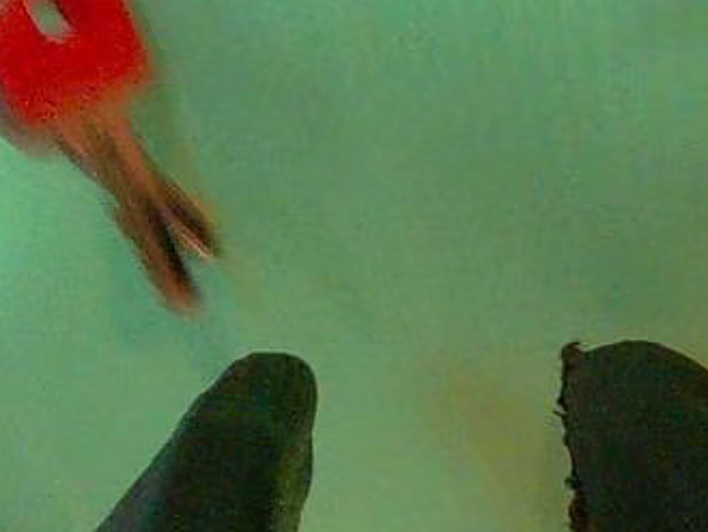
From the viewpoint of this photo, the spot at pixel <341, 257> is 122 millimeters away.
The spot at pixel <504, 104> and the spot at pixel <472, 229> sit about 18 millimeters from each other.
The estimated depth of the spot at pixel <504, 104> from the camera is 96 millimeters.
